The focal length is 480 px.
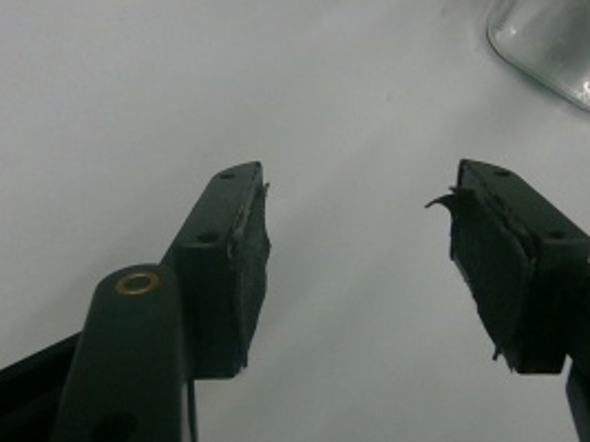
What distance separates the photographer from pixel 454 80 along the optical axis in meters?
0.203

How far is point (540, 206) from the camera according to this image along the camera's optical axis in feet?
0.264

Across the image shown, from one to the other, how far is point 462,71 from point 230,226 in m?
0.164

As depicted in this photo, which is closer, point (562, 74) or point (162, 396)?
point (162, 396)

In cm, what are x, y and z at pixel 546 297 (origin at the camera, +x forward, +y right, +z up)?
(7.3, 3.9, -1.2)

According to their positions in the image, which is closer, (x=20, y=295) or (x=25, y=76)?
(x=20, y=295)

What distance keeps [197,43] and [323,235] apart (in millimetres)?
93

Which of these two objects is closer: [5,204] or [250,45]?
[5,204]

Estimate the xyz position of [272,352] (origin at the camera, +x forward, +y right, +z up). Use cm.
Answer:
(16.5, -0.7, -4.4)

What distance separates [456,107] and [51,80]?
0.527ft

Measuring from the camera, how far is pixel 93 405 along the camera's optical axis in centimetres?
5.5

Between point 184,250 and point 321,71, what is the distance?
139 mm

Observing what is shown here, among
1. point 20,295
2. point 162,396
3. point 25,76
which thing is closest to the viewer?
point 162,396

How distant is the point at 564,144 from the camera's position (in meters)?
0.200

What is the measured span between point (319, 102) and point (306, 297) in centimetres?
7.8

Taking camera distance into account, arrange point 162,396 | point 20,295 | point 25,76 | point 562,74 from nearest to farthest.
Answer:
point 162,396, point 20,295, point 25,76, point 562,74

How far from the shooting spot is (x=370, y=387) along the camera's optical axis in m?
0.165

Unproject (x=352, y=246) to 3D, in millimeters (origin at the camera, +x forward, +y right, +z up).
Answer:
(178, 22, -9)

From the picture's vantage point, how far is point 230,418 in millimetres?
158

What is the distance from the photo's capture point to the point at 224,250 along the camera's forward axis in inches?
3.02

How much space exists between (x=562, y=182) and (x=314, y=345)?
0.411ft

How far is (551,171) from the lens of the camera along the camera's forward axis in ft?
0.644

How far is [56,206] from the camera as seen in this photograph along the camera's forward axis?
171 mm
